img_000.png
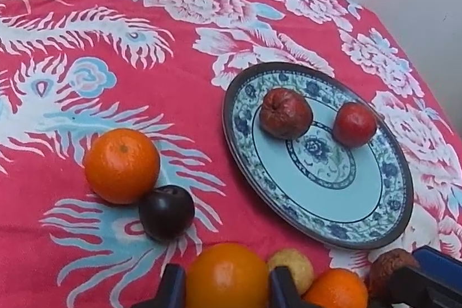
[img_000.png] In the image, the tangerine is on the left.
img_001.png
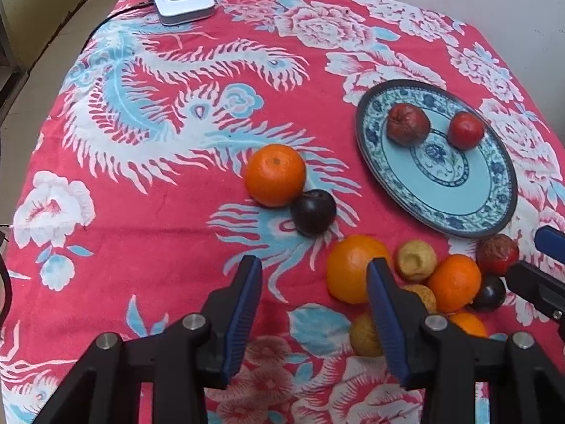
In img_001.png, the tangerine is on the right.
